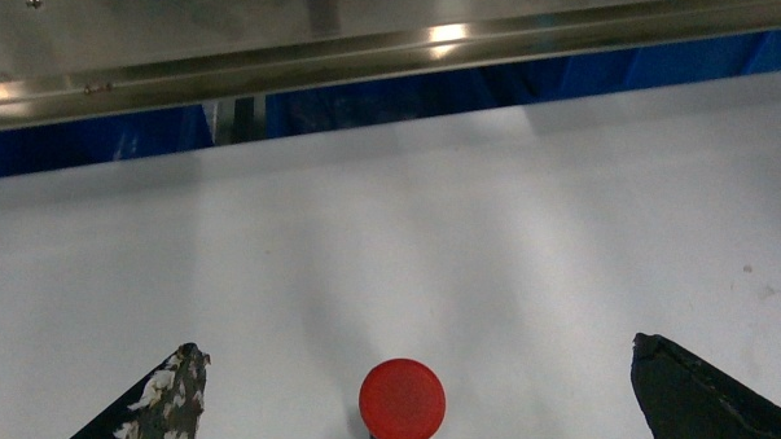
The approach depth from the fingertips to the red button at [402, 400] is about 8.5 cm.
